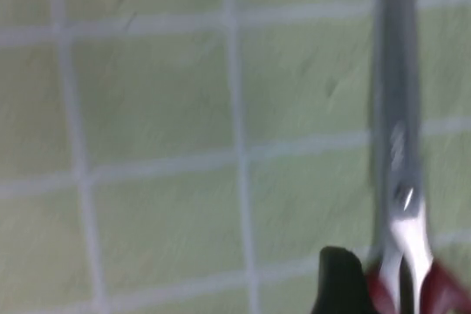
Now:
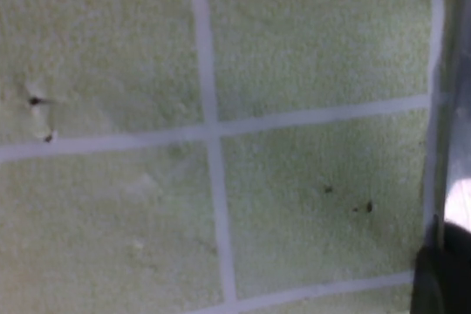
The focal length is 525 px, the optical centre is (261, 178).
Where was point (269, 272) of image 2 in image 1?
[278, 128]
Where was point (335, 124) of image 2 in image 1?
[320, 22]
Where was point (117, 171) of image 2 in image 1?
[178, 49]
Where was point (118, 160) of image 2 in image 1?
[179, 41]
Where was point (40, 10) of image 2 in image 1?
out of view
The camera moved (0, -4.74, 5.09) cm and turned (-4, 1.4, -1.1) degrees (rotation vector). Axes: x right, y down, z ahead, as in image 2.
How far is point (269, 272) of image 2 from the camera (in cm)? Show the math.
Same point in image 1: (278, 128)
Lens distortion: small
With the camera's turn undone = (278, 128) rotated by (4, -1.4, 1.1) degrees = (267, 91)
Disparity in y = 91 - 272 = -181 px
Pixels from centre = 91 - 178 = -87 px
Depth = (focal length · move down - pixels from centre · move ahead) / disparity = (525 · (-4.74) - (-87) · 5.09) / (-181) = (-2488.5 - (-442.83)) / (-181) = -2045.67 / (-181) = 11.3 cm
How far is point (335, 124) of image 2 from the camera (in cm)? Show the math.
Same point in image 1: (320, 22)
Lens distortion: small
With the camera's turn undone = (320, 22) rotated by (4, -1.4, 1.1) degrees = (312, -17)
Disparity in y = -17 - 124 = -141 px
Pixels from centre = -17 - 178 = -195 px
Depth = (focal length · move down - pixels from centre · move ahead) / disparity = (525 · (-4.74) - (-195) · 5.09) / (-141) = (-2488.5 - (-992.55)) / (-141) = -1495.95 / (-141) = 10.6 cm
